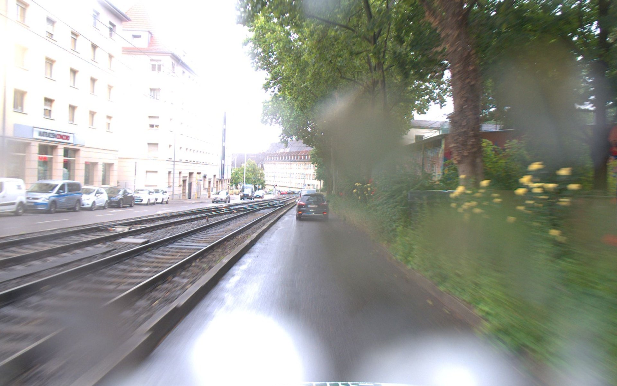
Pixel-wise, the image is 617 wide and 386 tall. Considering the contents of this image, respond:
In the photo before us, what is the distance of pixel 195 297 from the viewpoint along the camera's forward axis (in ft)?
25.4

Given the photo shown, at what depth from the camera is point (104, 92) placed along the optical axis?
47.4m

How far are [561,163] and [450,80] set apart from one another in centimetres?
829

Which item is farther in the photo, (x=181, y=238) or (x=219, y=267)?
(x=181, y=238)

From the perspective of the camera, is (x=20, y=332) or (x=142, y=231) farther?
(x=142, y=231)

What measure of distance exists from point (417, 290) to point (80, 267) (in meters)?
6.80

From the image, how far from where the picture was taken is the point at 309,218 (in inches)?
1171

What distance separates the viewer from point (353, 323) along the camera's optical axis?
6.99m

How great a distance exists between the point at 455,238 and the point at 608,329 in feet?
14.9

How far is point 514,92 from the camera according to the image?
62.3 feet

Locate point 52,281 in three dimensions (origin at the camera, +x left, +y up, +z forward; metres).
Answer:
(4.73, -1.58, 9.41)

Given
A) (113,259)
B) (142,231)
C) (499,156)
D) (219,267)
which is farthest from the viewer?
(499,156)

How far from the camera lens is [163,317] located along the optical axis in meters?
7.01

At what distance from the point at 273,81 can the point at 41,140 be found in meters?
18.8

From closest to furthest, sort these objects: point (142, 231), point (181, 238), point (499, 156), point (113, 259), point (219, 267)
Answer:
point (219, 267)
point (113, 259)
point (181, 238)
point (142, 231)
point (499, 156)

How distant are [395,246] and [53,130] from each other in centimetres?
3388

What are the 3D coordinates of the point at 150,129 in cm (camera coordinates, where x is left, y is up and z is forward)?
(1825, 639, 5803)

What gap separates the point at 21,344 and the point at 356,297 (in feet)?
15.9

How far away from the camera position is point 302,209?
28.0 metres

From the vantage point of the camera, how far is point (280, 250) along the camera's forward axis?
14.7 m

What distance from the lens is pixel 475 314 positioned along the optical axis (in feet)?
21.5

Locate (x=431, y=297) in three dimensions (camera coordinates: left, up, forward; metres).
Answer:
(-1.89, -1.64, 8.30)

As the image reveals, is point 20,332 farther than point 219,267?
No
